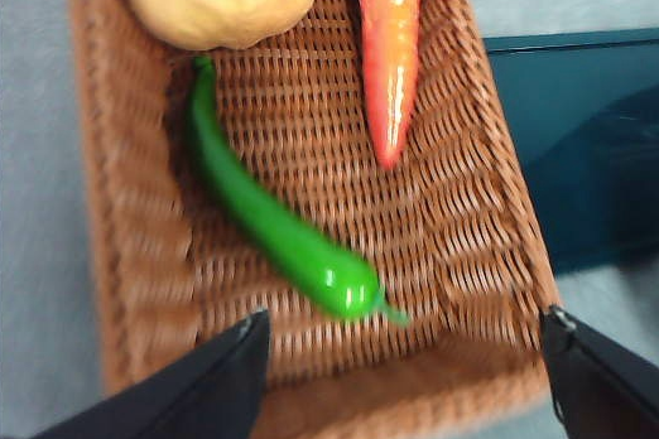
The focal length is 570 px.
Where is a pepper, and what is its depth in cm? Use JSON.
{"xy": [274, 225], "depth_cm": 27.4}
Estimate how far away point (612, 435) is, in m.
0.098
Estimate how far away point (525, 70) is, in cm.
39.1
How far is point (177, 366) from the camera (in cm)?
10.1
